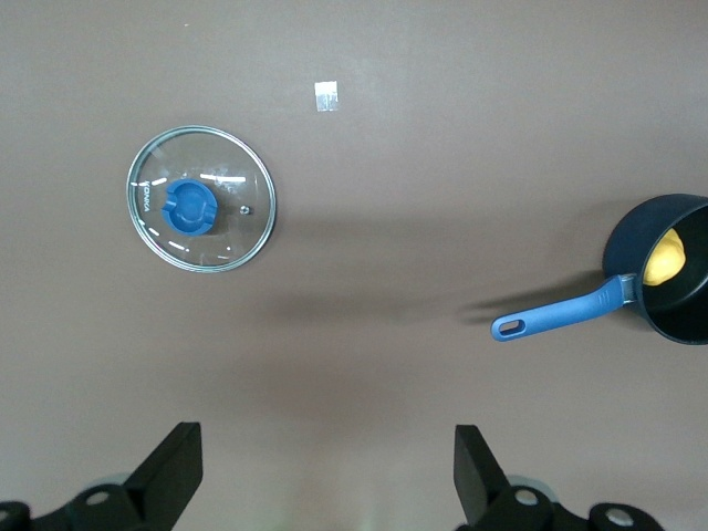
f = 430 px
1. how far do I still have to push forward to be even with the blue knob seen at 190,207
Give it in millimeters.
302
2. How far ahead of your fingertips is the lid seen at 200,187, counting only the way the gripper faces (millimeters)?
291
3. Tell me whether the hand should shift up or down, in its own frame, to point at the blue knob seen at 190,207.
up
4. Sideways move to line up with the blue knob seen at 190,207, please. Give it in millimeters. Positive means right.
-168
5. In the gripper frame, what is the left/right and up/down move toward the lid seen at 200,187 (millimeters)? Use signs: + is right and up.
-153, 123
